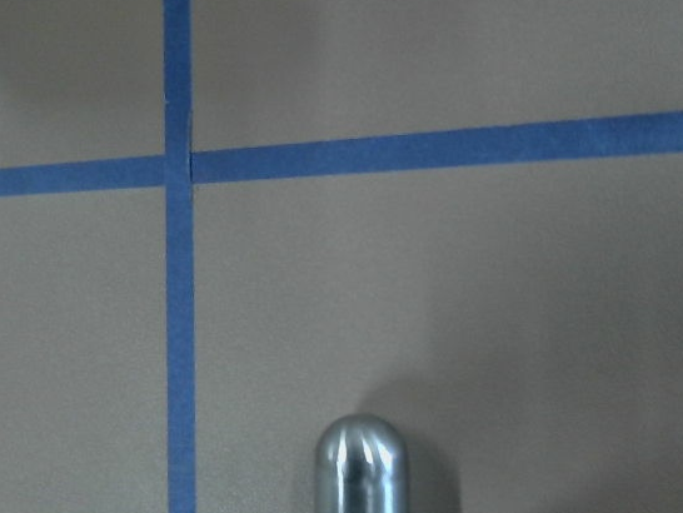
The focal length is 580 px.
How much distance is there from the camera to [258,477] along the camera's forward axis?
0.171 metres

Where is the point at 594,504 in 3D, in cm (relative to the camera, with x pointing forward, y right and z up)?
(14.3, 6.3, -6.1)

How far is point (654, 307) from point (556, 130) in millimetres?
49

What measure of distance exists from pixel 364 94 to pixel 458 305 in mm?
64

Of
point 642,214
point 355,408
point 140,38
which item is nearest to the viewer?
point 642,214

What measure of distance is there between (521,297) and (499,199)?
0.026 m

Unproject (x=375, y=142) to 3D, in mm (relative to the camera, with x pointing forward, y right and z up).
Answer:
(161, 9, 32)

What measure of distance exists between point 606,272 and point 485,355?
3.6cm

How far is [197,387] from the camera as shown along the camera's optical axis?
178 millimetres

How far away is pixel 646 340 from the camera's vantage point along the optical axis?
0.140 m

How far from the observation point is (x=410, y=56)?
0.520 feet

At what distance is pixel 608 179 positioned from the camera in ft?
0.469

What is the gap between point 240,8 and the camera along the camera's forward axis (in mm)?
175

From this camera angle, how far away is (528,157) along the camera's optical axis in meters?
0.149

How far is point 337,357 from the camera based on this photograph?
16.4cm

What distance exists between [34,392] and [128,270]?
0.187 feet

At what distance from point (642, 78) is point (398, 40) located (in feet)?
0.203

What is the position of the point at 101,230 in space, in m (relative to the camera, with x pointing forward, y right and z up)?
(0.190, -0.078, 0.008)

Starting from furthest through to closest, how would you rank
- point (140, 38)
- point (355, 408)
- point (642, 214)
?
point (140, 38), point (355, 408), point (642, 214)

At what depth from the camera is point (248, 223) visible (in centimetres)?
17.3

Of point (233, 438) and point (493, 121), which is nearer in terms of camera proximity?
point (493, 121)

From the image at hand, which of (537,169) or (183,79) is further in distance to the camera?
(183,79)

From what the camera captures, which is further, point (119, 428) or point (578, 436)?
point (119, 428)
